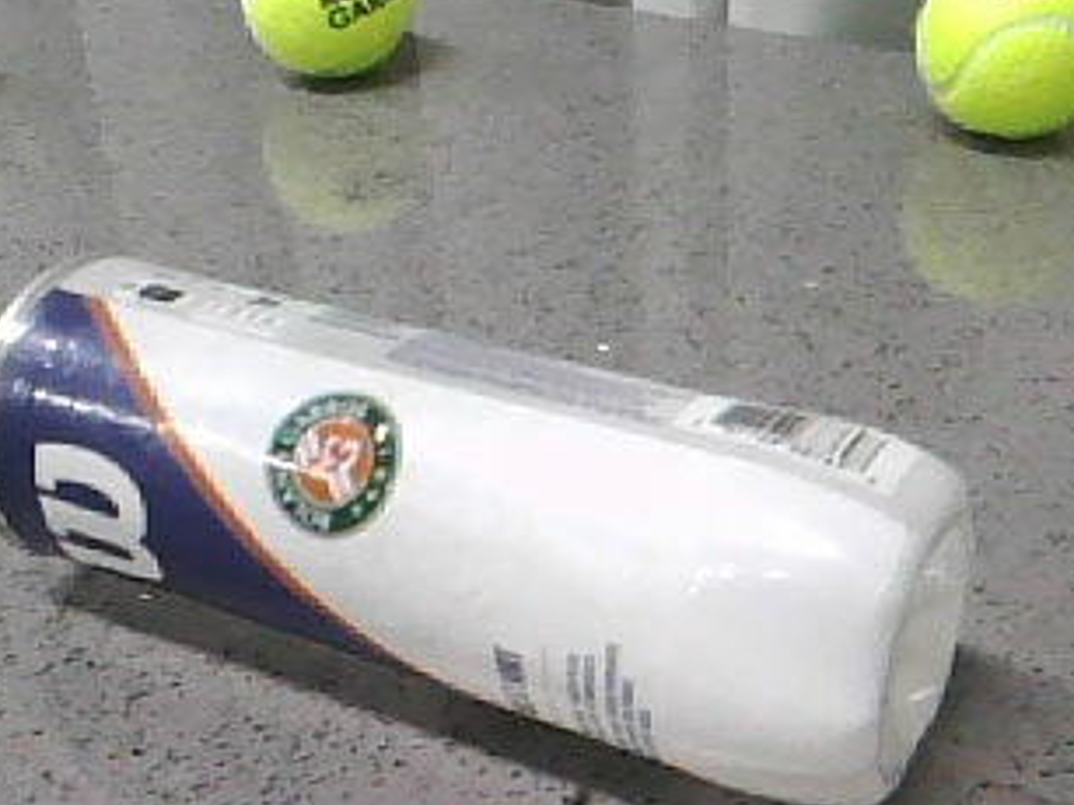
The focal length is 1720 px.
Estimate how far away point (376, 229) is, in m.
0.575
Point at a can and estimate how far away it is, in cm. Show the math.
Position in the image: (470, 530)
Opposite edges: (418, 671), (514, 352)
Span in pixels = √((514 - 418)² + (671 - 352)²) = 333 px
Physical span ≈ 6.6 cm
Depth = focal length · physical span / span in pixels = 1720 · 6.6 / 333 = 34.1 cm
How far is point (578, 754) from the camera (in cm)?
36.0
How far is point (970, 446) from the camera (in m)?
0.451
